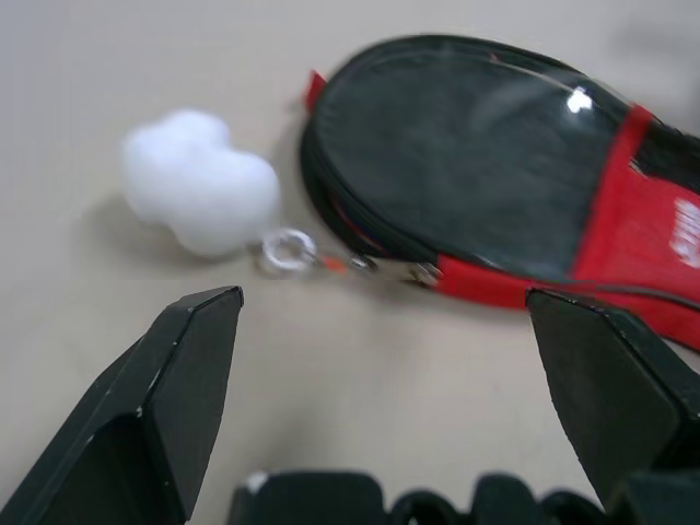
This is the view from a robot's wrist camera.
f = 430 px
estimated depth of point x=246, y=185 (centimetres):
16.9
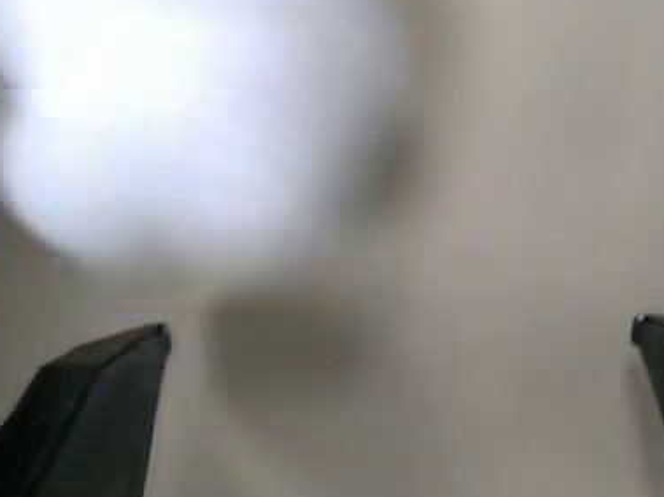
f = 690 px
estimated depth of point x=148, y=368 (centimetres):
9.3
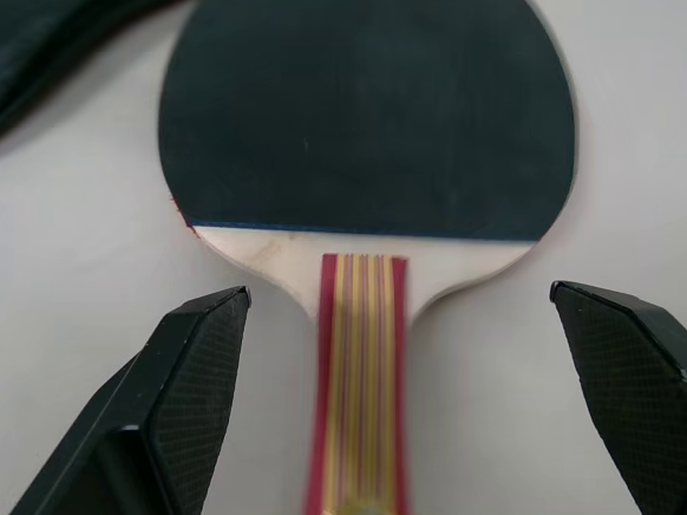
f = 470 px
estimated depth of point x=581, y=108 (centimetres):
18.6
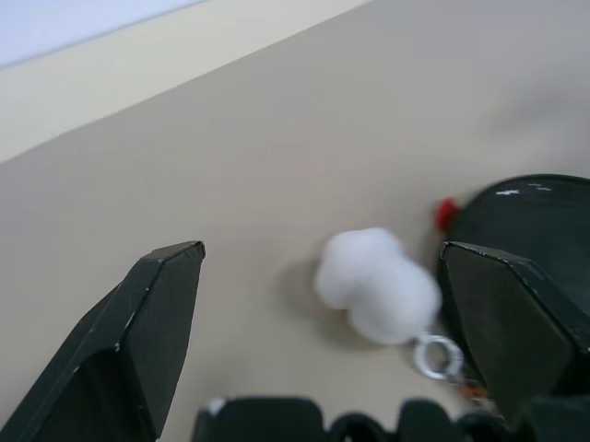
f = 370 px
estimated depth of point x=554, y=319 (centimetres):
6.3
